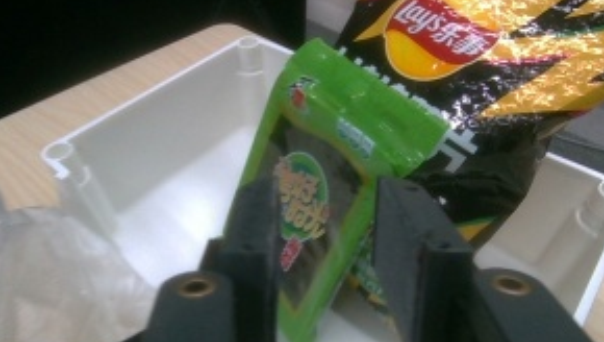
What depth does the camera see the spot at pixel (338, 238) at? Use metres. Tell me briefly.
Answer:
Approximately 0.225 m.
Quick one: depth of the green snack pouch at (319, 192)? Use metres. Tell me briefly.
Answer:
0.239 m from the camera.
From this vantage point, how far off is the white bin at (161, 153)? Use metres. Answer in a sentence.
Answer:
The depth is 0.347 m.
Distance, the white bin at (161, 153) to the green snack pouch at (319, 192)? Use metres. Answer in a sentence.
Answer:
I'd say 0.161 m.
